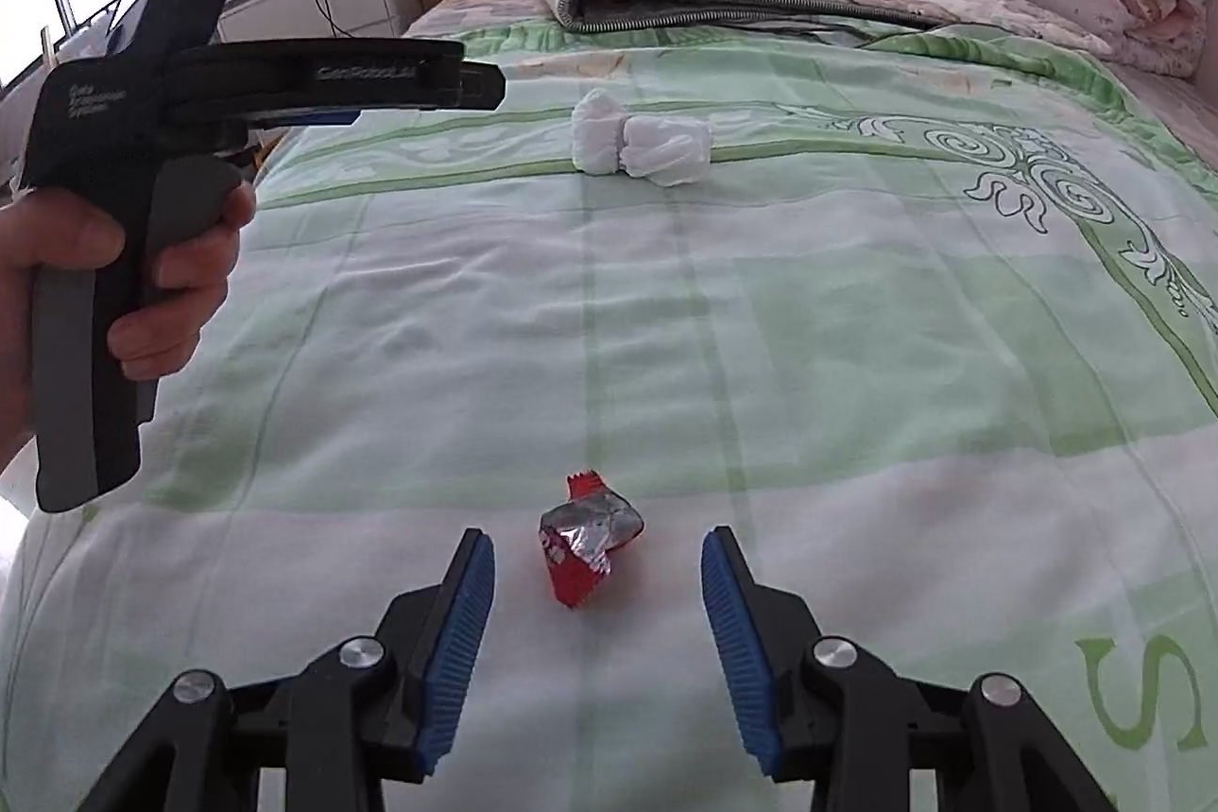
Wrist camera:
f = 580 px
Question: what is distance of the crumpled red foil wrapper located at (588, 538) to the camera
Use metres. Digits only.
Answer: 0.146

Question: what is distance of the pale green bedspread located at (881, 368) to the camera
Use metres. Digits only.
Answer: 0.196

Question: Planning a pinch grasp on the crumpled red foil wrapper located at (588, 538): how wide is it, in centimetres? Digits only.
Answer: 2.9

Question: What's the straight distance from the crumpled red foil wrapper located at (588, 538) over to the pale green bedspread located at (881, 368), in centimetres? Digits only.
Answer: 12.7

